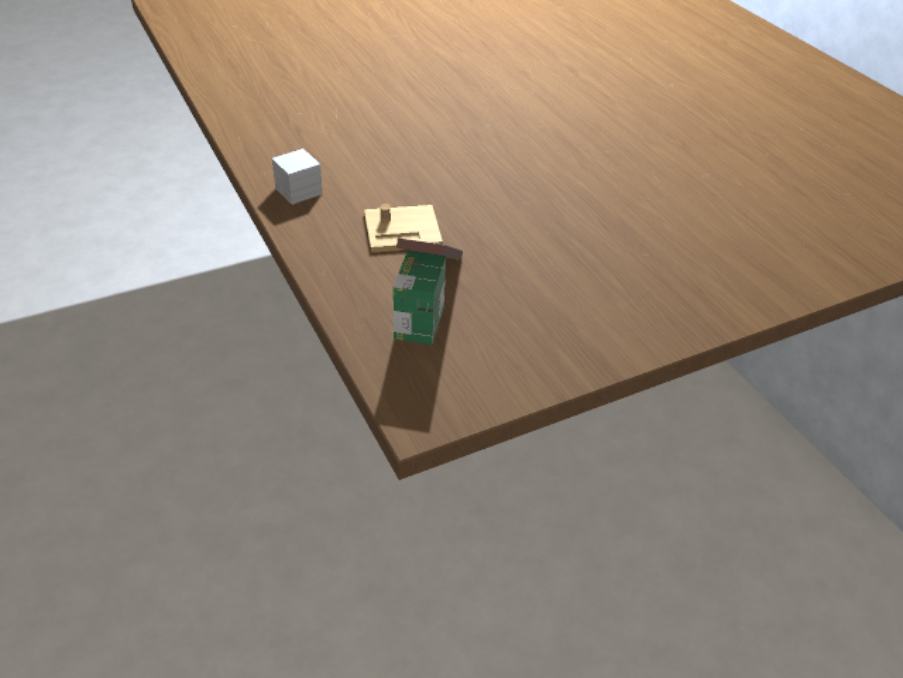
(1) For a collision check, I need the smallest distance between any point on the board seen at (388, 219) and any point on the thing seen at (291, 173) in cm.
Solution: 7.7cm
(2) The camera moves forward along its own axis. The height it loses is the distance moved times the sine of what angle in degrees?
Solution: 42°
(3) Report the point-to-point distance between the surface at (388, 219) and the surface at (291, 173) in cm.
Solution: 14.6cm
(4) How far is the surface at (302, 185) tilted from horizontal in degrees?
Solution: 90°
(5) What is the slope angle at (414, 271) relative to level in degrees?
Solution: 0°
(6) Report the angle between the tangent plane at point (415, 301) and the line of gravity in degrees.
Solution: 0°
